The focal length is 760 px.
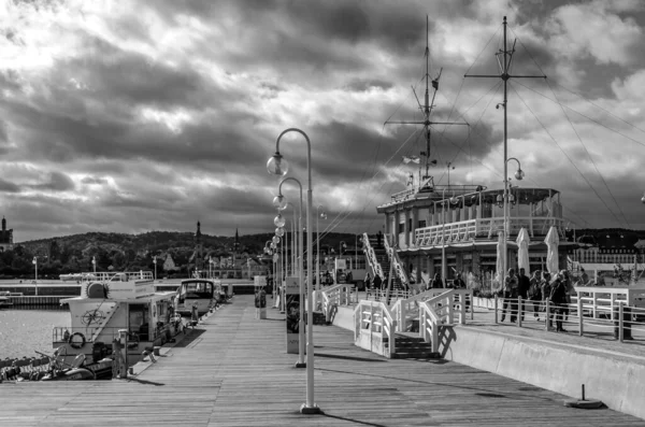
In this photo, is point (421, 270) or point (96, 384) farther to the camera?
point (421, 270)

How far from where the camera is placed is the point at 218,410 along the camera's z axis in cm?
1446

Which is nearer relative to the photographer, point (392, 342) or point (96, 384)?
point (96, 384)

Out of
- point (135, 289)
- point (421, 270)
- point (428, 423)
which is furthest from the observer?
point (421, 270)

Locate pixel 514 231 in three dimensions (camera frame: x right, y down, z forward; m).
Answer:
(11.04, 1.05, 43.50)

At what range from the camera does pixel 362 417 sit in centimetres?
1354

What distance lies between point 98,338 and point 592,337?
22.9 metres

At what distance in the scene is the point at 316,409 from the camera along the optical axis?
13984 millimetres

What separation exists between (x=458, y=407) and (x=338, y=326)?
25002mm

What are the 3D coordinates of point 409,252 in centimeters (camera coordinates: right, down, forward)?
(657, 294, 5741)

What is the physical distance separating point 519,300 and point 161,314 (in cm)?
2343

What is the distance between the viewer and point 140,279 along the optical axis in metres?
40.8

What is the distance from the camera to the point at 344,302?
4362 cm

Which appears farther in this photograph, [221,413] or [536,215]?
[536,215]

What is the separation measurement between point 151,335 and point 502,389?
2205 cm

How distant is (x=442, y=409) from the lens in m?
14.3

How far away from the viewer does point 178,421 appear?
524 inches

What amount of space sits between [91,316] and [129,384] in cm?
1719

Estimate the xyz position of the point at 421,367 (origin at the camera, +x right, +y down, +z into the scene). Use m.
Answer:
(2.70, 4.17, 20.52)

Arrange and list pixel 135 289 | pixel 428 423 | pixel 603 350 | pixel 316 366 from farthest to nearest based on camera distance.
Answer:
pixel 135 289
pixel 316 366
pixel 603 350
pixel 428 423

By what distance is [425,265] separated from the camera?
2200 inches

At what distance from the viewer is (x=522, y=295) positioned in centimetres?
2511

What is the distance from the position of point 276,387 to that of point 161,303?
23.7 metres
